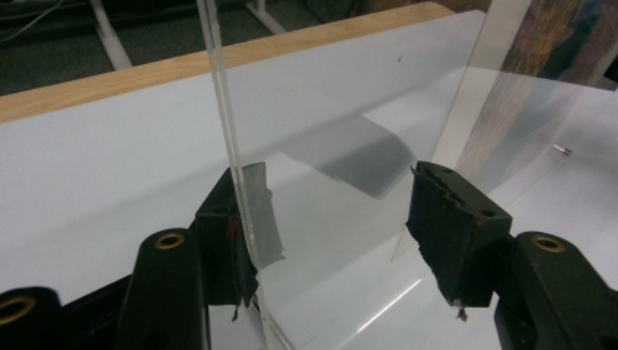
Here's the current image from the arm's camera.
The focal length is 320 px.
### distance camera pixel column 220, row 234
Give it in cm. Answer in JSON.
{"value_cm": 7.4}

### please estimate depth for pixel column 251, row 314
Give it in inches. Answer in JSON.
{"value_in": 7.3}

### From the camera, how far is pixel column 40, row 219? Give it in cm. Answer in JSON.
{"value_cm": 20.6}

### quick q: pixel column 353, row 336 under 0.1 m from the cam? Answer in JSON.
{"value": false}

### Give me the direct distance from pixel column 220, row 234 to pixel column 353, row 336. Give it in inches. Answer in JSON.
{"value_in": 5.7}

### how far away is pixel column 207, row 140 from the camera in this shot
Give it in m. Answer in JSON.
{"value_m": 0.269}

